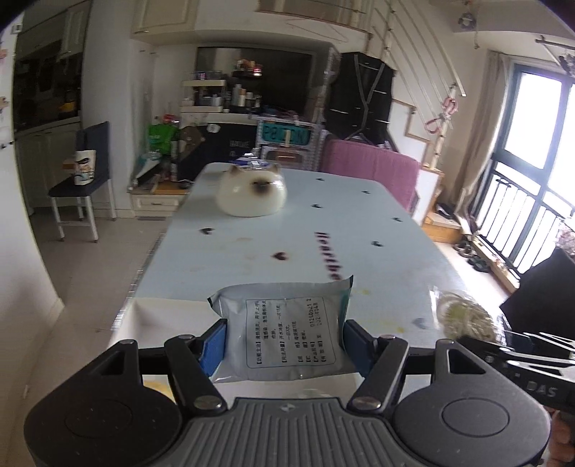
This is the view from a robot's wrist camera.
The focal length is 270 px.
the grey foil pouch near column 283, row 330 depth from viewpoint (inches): 5.6
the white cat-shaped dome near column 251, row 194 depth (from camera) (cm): 59.7
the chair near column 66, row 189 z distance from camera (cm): 132.3
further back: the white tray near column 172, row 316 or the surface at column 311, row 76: surface at column 311, row 76
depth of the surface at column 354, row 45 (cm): 132.8
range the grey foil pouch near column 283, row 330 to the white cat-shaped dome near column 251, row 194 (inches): 19.7
